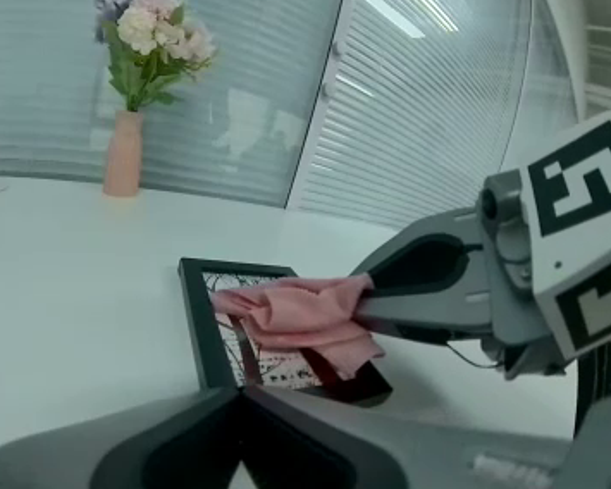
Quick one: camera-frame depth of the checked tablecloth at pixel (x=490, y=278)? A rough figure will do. I can't spot any checked tablecloth.
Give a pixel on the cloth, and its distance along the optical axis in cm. (x=296, y=315), 16 cm
